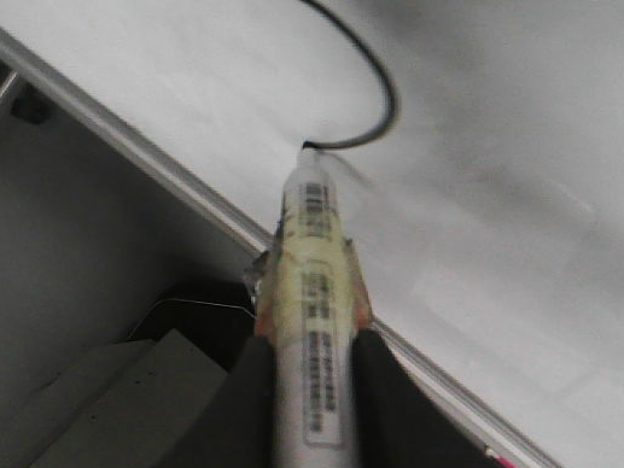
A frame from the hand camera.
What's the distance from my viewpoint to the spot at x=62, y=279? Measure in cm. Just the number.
119.7
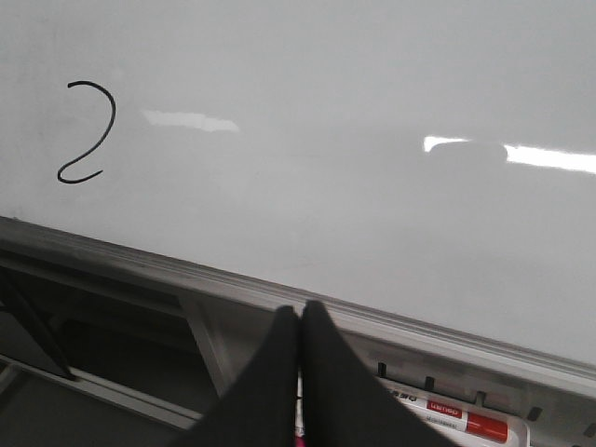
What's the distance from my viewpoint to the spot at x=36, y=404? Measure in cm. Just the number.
119.9
